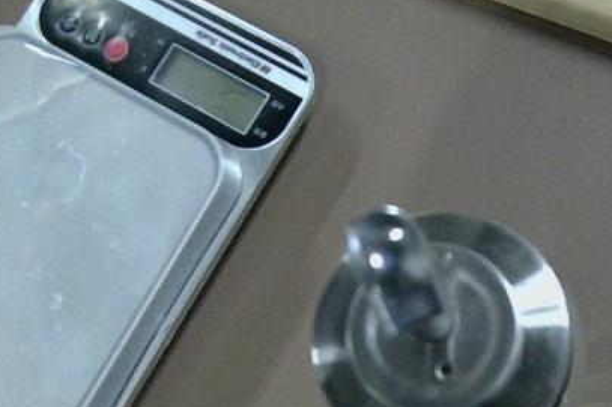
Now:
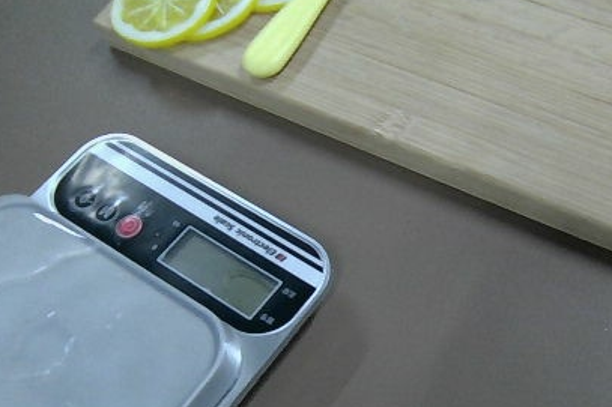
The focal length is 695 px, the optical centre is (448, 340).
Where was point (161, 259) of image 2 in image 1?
[152, 80]
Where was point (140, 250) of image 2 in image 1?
[131, 72]
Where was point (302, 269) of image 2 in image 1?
[287, 80]
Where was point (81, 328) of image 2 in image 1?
[91, 155]
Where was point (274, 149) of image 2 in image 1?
out of view
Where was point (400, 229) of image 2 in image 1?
[381, 28]
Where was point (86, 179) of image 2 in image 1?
[66, 2]
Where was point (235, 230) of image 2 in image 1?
[218, 44]
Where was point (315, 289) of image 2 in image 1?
[301, 99]
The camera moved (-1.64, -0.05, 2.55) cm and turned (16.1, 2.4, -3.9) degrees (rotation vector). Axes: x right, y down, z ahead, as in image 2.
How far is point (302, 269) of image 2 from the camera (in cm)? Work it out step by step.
Same point in image 1: (287, 80)
Lens distortion: small
With the camera's turn undone = (287, 80) rotated by (-16.1, -2.4, 3.9) degrees = (278, 274)
Shift in x = 278 − 302 = -24 px
Pixels from centre = 278 − 448 = -170 px
Depth = (focal length × move right − pixels from centre × move ahead) / shift = (695 × (-1.64) − (-170) × 2.55) / (-24) = (-1139.8 − (-433.5)) / (-24) = -706.3 / (-24) = 29.4 cm
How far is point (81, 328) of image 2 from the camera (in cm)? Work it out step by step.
Same point in image 1: (91, 155)
Lens distortion: small
With the camera's turn undone = (91, 155) rotated by (-16.1, -2.4, 3.9) degrees = (75, 328)
Shift in x = 75 − 81 = -6 px, too small to triangulate
Depth by eye ≈ 27.1 cm
